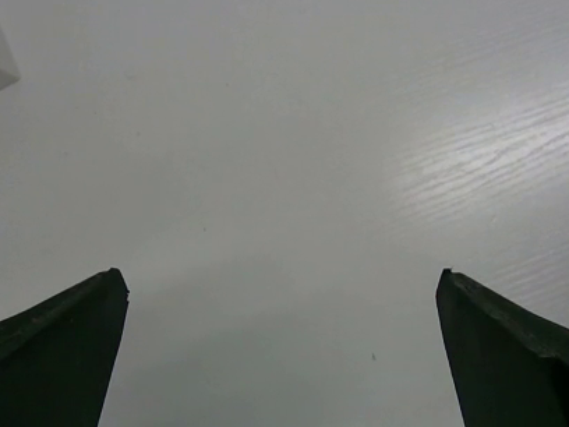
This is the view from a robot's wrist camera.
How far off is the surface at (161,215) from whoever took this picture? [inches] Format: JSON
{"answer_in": 14.0}
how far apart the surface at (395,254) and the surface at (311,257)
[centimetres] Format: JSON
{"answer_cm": 5.2}
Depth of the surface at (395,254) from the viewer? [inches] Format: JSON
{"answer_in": 13.3}
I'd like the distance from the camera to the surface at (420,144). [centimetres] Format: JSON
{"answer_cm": 33.7}
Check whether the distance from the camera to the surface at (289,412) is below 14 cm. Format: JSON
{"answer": false}
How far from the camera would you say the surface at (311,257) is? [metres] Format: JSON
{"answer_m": 0.343}
